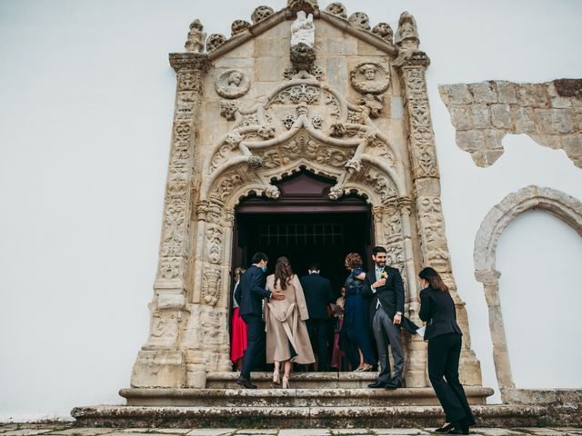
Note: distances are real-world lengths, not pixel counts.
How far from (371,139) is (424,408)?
3440mm

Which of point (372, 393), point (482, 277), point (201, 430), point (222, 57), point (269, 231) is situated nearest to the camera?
point (201, 430)

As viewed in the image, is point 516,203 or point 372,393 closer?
point 372,393

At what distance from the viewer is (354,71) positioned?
6215 mm

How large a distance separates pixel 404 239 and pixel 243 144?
7.96 ft

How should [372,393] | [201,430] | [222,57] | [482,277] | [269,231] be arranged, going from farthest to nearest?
[269,231], [222,57], [482,277], [372,393], [201,430]

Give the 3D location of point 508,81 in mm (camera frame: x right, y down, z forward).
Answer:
(3025, -1901, 6145)

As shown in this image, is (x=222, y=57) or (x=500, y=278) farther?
(x=222, y=57)

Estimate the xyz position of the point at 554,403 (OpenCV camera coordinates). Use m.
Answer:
(2.86, 2.02, 4.81)

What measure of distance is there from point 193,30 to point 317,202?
119 inches

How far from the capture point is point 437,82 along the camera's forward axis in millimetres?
6156

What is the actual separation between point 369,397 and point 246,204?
3.01 metres

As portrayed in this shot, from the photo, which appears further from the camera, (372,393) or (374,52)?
(374,52)

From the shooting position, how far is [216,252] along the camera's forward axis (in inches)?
220

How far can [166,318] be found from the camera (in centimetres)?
498

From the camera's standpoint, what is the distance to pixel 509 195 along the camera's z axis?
18.4ft

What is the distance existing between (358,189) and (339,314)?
5.68 feet

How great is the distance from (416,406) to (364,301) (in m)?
1.41

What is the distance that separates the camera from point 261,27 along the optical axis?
21.0 ft

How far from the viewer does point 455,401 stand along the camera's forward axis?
3.33m

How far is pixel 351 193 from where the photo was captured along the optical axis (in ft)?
20.2

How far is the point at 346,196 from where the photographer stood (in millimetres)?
6172

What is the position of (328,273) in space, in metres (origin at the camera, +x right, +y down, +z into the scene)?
(0.74, 1.10, 8.66)
